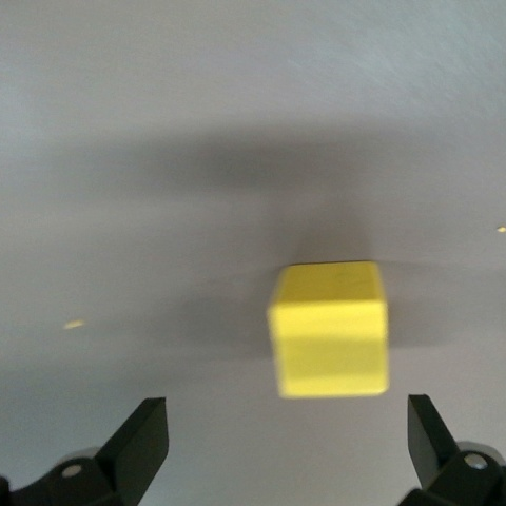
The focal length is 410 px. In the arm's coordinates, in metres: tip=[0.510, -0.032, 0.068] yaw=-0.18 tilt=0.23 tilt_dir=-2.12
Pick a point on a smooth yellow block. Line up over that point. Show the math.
Smooth yellow block: pixel (327, 313)
Going straight down, the gripper lands at: (296, 361)
Error right in the image ≈ 0.015 m
Error up in the image ≈ 0.025 m
Image right, in the arm's axes = (cos(yaw), sin(yaw)) = (cos(-0.18), sin(-0.18)) = (0.984, -0.179)
Image up, in the arm's axes = (-sin(yaw), cos(yaw)) = (0.179, 0.984)
Move = error right × image right + error up × image up = 0.015 × (0.984, -0.179) + 0.025 × (0.179, 0.984) = (0.019, 0.022) m
New position = tip + move = (0.510, -0.032) + (0.019, 0.022) = (0.529, -0.010) m
Distance to move = √(0.019² + 0.022²) = 0.029 m
Lined up to begin with (within 0.02 m)? 0.029 ≥ 0.02, so no
